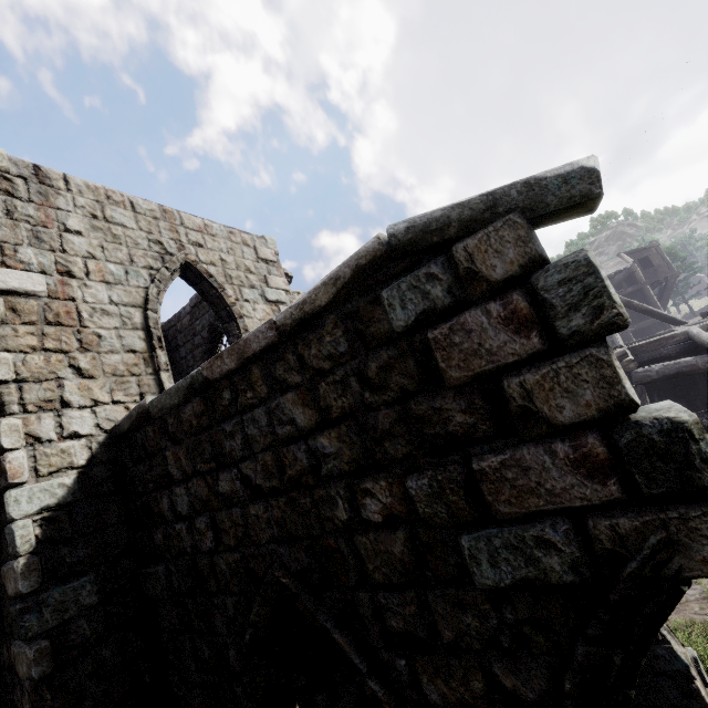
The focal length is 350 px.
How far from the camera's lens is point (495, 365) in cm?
211

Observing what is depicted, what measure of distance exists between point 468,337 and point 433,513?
3.84ft

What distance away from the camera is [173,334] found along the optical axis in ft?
40.4

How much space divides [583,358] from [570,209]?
32.4 inches

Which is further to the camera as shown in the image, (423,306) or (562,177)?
(423,306)

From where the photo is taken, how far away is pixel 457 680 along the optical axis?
2.33 metres

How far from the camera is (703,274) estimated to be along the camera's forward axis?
190ft

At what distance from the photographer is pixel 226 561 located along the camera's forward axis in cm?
369

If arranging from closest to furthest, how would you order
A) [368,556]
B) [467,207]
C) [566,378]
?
[566,378] < [467,207] < [368,556]

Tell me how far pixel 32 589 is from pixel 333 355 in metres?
4.39

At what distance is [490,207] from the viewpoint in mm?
2119

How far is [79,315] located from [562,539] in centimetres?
652

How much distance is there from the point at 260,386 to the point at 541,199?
2633mm

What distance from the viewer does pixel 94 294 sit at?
18.6ft

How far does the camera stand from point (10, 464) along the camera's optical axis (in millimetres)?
4137

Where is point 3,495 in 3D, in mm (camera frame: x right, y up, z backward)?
(-4018, -1619, -4062)

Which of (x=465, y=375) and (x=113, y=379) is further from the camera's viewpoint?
(x=113, y=379)

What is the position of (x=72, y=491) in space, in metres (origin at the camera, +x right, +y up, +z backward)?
(-3.59, -1.75, -4.51)

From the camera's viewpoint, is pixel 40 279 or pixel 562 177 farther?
pixel 40 279

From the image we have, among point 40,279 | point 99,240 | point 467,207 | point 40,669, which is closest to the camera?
point 467,207

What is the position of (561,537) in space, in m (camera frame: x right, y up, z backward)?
(1.14, -1.00, -1.94)

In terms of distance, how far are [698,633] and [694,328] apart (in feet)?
34.8

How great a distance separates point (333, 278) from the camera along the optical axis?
278cm
